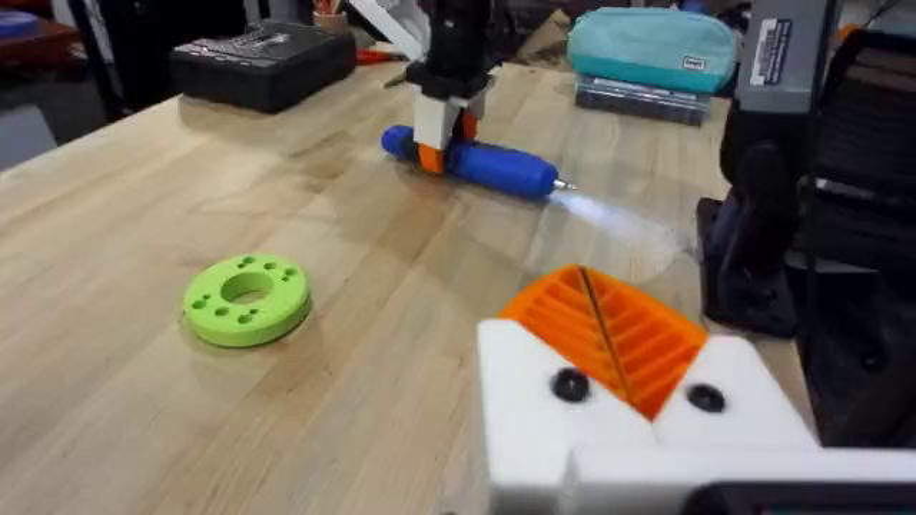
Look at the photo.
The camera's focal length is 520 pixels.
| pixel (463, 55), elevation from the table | 5.6 inches |
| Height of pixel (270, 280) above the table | 0.7 inches |
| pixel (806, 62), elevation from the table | 7.4 inches |
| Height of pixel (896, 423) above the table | 3.2 inches |
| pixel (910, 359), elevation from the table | 4.4 inches |
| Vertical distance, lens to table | 11.2 inches |
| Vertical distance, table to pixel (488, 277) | 0.0 inches |
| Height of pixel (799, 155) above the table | 5.0 inches |
